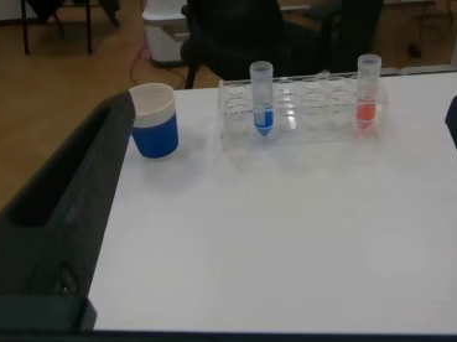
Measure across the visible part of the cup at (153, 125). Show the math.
Real span ≈ 10.4 cm
Endpoints: (151, 83), (156, 157)
Span in the image = sqrt((156 - 151)^2 + (157 - 83)^2) = 74 px
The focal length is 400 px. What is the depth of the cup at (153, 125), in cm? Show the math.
Distance from the camera = focal length * real span / span in the image = 400 * 10.4 / 74 = 56.2 cm
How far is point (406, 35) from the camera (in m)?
2.408
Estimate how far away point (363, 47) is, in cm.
124.4
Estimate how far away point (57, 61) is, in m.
2.406
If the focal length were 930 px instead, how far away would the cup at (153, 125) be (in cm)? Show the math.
Distance from the camera = focal length * real span / span in the image = 930 * 10.4 / 74 = 130.7 cm
